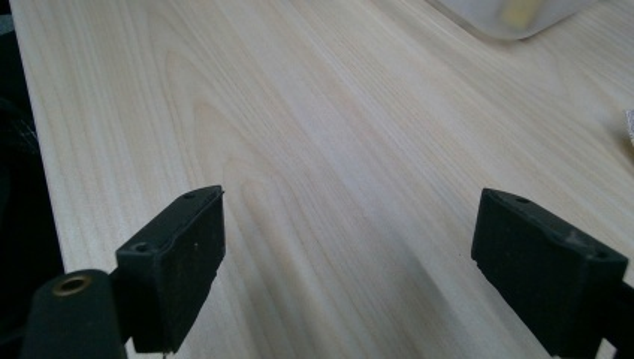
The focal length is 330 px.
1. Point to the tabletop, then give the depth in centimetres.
(314,150), 14.5 centimetres
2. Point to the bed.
Not found
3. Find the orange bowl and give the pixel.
Not visible
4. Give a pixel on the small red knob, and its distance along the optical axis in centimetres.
No small red knob in view
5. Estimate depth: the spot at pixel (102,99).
About 15.8 centimetres
